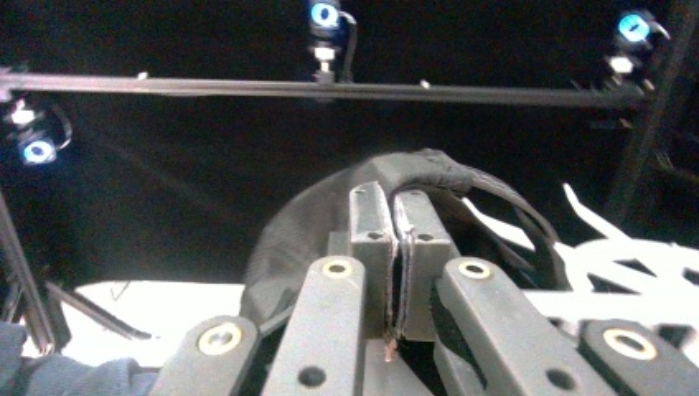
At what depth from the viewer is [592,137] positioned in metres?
1.216

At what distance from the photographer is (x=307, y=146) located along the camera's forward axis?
119.7 centimetres

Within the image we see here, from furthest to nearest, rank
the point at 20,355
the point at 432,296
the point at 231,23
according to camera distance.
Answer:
the point at 231,23, the point at 20,355, the point at 432,296

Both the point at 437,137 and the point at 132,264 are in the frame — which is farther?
the point at 132,264

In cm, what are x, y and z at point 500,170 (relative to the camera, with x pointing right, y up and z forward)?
(53.1, 9.4, 125.4)

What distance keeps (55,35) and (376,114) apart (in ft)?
3.211

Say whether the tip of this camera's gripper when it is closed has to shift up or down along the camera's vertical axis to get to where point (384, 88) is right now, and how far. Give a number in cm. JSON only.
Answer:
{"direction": "up", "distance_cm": 33.9}

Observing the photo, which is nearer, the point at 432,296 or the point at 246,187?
the point at 432,296

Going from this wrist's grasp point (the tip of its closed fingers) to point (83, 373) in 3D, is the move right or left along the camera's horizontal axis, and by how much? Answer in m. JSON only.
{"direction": "left", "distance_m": 0.337}

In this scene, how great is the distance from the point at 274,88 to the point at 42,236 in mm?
997

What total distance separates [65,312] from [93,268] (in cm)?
18.7

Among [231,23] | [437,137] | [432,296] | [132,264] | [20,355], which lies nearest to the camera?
[432,296]

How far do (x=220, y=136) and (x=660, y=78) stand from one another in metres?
1.394

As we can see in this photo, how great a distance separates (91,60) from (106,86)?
0.115 meters

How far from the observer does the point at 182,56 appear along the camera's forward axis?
107.9 centimetres

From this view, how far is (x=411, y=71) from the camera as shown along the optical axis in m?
1.124

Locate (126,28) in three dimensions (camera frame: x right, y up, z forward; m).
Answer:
(-0.654, 0.496, 1.045)

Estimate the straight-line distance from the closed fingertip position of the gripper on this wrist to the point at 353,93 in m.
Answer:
1.029

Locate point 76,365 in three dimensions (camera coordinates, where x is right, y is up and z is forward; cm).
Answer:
(-34.2, -21.1, 44.7)

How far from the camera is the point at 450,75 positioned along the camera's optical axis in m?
1.136

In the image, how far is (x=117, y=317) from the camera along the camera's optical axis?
4.548ft

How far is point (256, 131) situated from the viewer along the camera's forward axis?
1.170 metres

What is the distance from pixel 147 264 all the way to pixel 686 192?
1.858 m

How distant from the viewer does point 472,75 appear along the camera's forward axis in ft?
3.740

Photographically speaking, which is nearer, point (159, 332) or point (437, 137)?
point (437, 137)

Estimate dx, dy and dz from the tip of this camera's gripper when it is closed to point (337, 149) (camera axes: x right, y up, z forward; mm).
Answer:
(-48, 168, 1091)

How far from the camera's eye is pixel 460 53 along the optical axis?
1.113 metres
